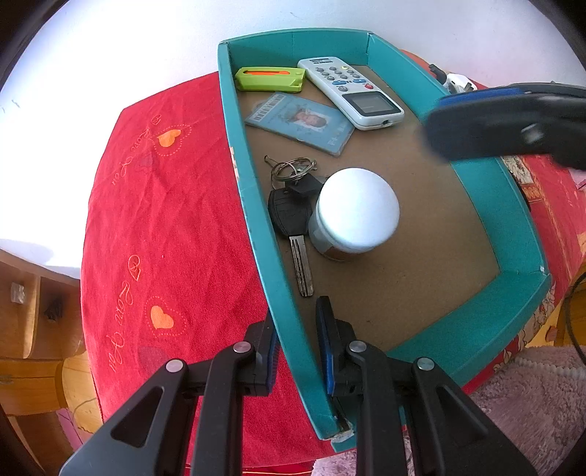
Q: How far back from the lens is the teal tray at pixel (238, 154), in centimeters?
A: Around 10 centimeters.
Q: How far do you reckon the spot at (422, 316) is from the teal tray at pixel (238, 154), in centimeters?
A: Somewhere around 15 centimeters.
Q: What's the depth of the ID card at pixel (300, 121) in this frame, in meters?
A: That's 0.17 meters.
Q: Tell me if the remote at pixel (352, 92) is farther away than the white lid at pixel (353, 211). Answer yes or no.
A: Yes.
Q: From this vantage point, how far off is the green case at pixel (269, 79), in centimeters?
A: The depth is 17 centimeters.
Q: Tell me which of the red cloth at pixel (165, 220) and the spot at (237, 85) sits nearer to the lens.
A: It looks like the red cloth at pixel (165, 220) is nearer.
